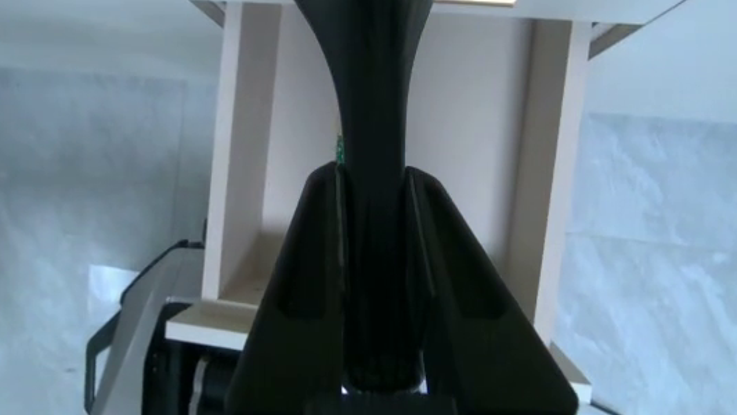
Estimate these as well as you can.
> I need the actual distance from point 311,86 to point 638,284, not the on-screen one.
747 millimeters
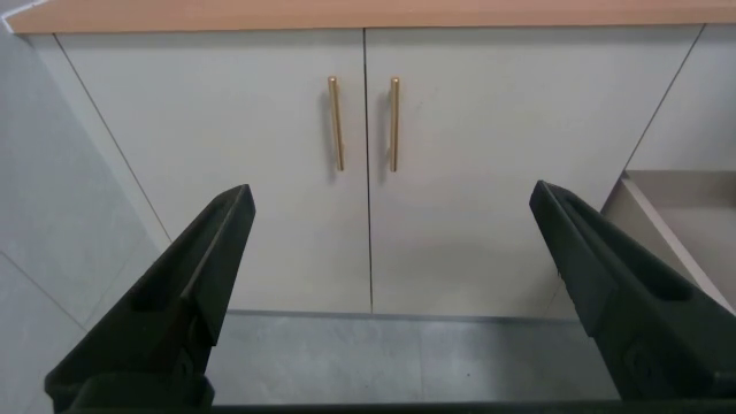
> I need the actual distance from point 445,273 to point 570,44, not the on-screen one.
452 millimeters
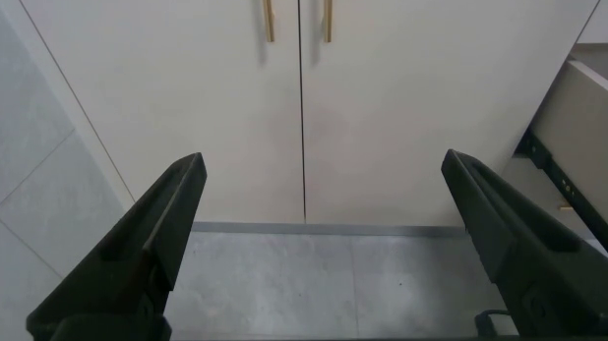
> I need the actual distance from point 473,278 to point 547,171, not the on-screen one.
352 millimeters
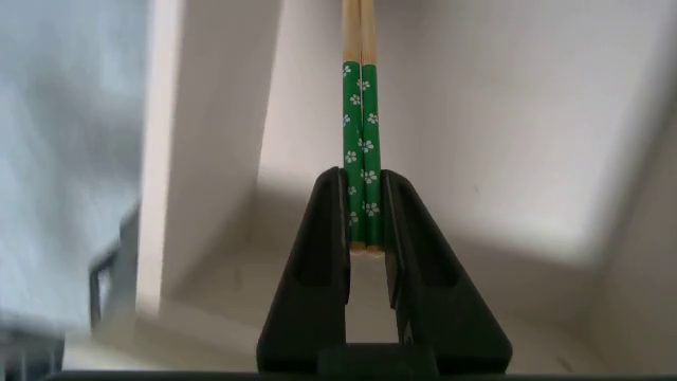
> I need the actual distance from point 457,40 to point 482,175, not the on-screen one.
112 millimeters
